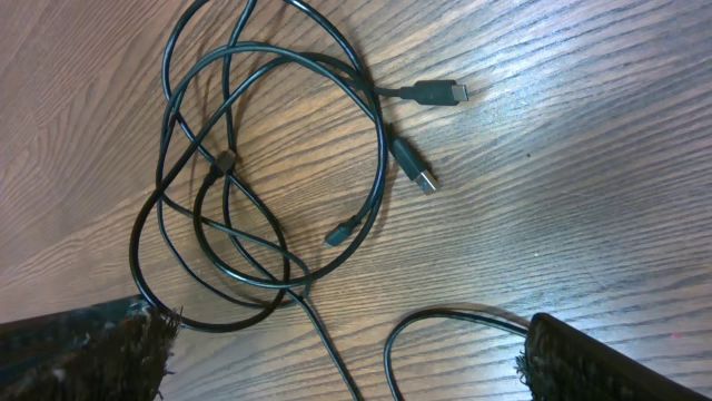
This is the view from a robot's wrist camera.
<question>What's the 3D distance point (186, 355) to point (112, 297)? Reply in plain English.</question>
<answer>About 13.0cm, straight-line.</answer>
<question>Estimate the distance between the camera and point (391, 328). Reply in plain English.</question>
<answer>25.8cm, roughly.</answer>
<question>How far back from point (184, 236) is point (112, 297) along the optical axis? Reply in plain English.</question>
<answer>9.0cm, approximately.</answer>
